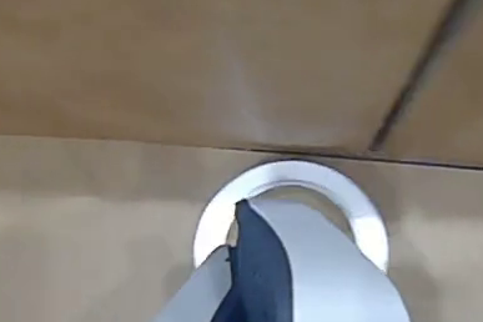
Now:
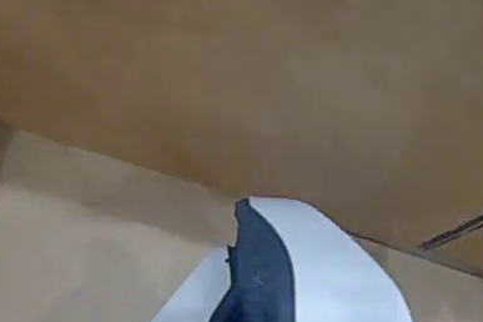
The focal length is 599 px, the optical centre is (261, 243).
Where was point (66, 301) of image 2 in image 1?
[22, 289]
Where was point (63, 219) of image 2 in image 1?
out of view
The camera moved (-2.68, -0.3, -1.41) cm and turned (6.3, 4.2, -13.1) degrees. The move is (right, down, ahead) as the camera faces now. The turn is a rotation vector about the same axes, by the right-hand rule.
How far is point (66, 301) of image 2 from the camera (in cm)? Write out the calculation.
Same point in image 1: (22, 289)
Lens distortion: small
Corrected for the turn = (22, 289) rotated by (-6.3, -4.2, 13.1) degrees = (-45, 295)
Disparity in x = -45 − 66 = -111 px
Pixels from centre = -45 − 261 = -306 px
Depth = (focal length × move right − pixels from centre × move ahead) ÷ disparity = (599 × (-2.68) − (-306) × (-1.41)) ÷ (-111) = (-1605.32 − 431.46) ÷ (-111) = -2036.78 ÷ (-111) = 18.3 cm
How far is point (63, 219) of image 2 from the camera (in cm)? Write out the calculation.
Same point in image 1: out of view, so can't triangulate
Depth by eye ≈ 18.7 cm
